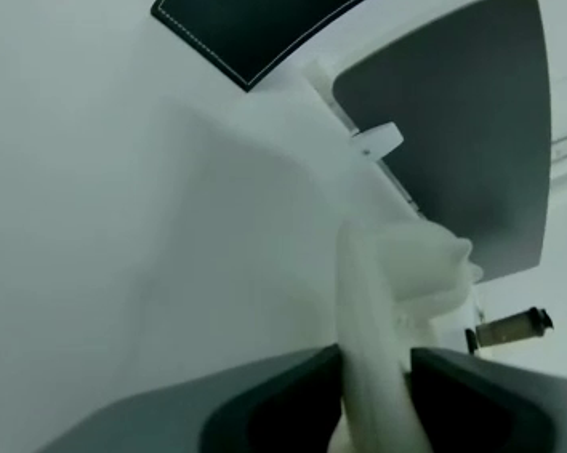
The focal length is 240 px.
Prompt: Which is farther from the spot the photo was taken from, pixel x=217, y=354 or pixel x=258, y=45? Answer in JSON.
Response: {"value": "pixel x=258, y=45"}

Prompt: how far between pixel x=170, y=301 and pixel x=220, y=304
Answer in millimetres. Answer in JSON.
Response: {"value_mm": 21}

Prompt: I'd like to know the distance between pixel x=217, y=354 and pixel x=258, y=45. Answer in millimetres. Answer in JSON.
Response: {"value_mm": 165}

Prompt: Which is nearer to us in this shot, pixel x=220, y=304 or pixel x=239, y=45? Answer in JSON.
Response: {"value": "pixel x=220, y=304"}

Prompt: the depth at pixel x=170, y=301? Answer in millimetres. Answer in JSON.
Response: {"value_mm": 91}

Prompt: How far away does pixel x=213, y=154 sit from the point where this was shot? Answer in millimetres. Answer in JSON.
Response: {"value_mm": 130}

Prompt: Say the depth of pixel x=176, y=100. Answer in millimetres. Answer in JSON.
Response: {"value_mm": 122}

